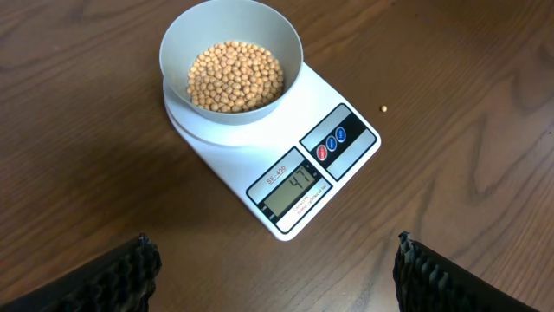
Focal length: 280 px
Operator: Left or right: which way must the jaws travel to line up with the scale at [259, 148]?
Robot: Left, I think.
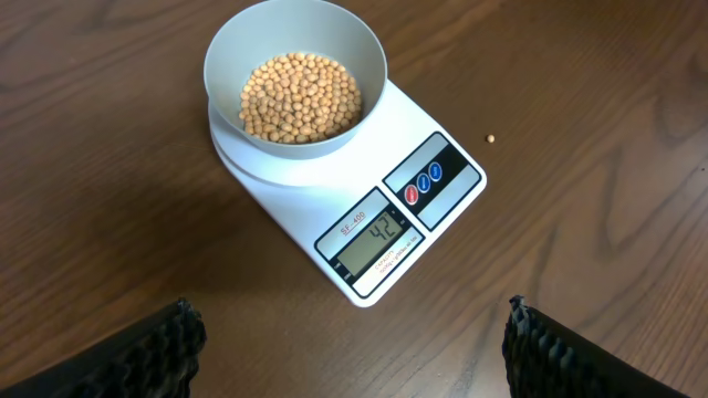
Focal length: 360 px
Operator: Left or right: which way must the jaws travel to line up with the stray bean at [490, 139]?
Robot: Right, I think.
